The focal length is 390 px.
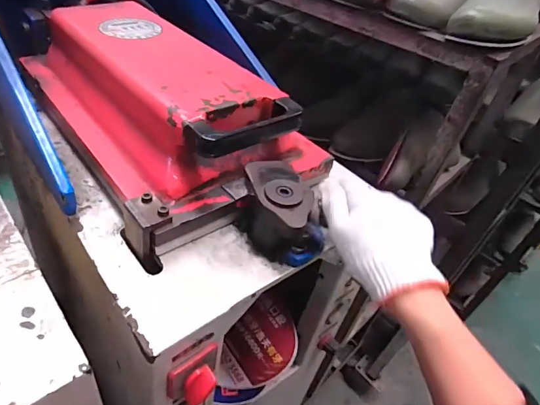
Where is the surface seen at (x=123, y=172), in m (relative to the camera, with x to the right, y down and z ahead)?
(-0.182, -0.037, 0.466)

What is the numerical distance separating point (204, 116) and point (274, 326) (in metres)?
0.447

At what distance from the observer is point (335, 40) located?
99.8 cm

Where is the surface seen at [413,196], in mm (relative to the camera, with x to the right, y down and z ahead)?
(224, -11, 654)

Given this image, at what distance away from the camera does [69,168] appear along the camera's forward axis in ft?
1.715

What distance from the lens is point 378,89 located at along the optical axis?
0.806m

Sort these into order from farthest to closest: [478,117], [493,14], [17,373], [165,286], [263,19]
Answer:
[263,19]
[478,117]
[493,14]
[165,286]
[17,373]

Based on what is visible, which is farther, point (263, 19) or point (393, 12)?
point (263, 19)

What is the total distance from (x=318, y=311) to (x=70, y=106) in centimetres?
50.3

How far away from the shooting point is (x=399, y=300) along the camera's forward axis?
361mm

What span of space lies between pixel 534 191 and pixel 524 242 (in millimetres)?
174

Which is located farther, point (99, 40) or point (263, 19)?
point (263, 19)

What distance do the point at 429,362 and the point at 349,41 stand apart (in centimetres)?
83.6

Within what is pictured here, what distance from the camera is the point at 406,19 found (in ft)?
1.796

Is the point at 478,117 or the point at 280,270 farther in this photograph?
the point at 478,117

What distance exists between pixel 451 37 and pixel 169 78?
1.202 feet

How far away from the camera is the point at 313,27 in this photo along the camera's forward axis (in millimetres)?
1027

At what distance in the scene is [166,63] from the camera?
517 mm

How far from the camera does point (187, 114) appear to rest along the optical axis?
1.395 ft

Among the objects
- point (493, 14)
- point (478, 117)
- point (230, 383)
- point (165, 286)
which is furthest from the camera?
point (478, 117)

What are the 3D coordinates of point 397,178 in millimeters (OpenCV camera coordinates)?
(198, -39, 648)

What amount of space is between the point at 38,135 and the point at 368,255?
406 mm

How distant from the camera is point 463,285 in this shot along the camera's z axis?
4.767 feet
